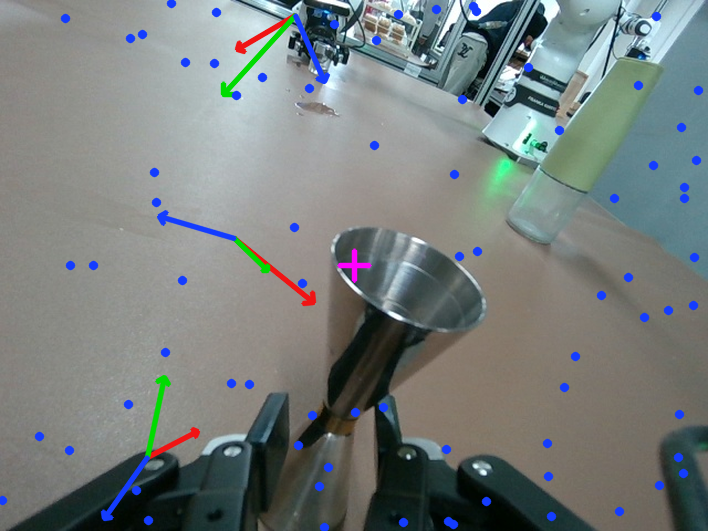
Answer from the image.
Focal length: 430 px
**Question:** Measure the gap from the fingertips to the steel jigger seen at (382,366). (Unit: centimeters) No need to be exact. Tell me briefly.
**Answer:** 6 centimetres, roughly.

